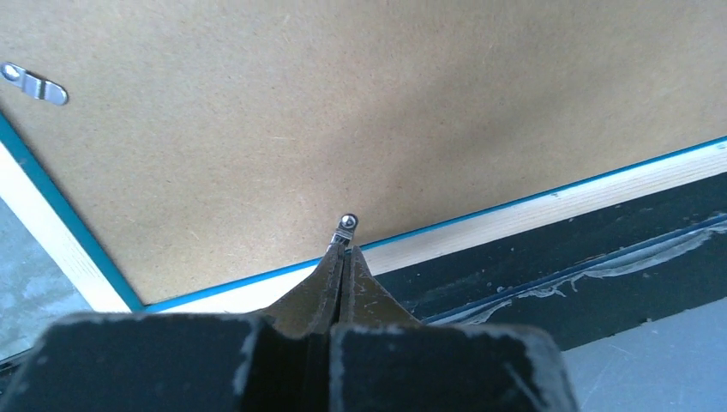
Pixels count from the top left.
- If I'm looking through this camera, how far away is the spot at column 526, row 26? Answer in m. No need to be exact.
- 0.14 m
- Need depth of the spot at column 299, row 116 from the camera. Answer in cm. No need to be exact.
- 15 cm
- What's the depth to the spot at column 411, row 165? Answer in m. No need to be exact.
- 0.16 m
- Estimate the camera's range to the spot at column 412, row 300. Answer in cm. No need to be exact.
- 20 cm
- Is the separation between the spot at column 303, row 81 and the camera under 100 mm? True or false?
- False
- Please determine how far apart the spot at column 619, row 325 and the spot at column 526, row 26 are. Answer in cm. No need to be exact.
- 18 cm
